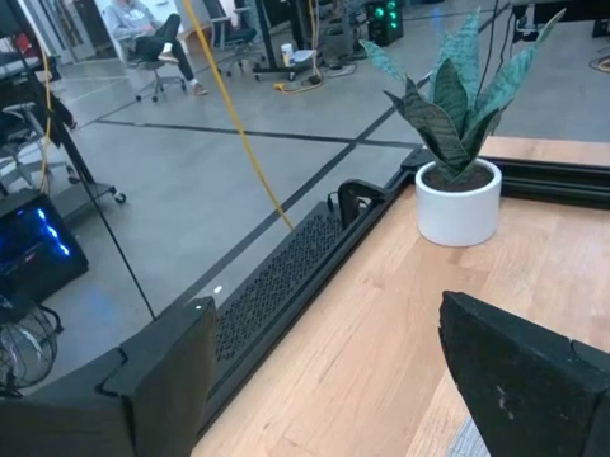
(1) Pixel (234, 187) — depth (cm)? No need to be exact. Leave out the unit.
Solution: 262
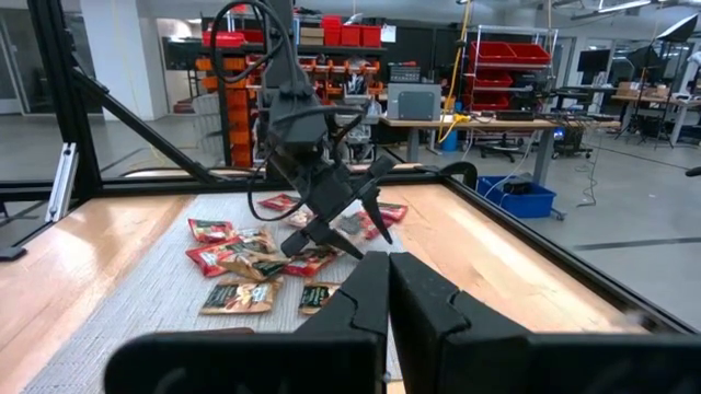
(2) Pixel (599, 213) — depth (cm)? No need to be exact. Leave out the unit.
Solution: 292
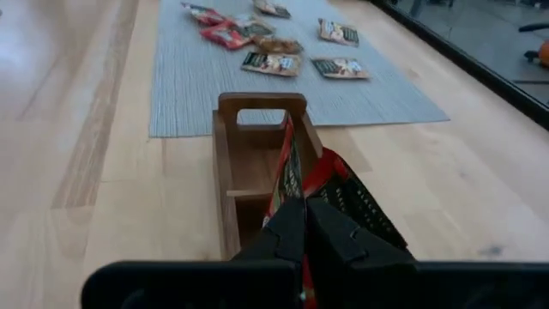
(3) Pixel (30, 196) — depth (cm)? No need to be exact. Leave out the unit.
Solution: 19
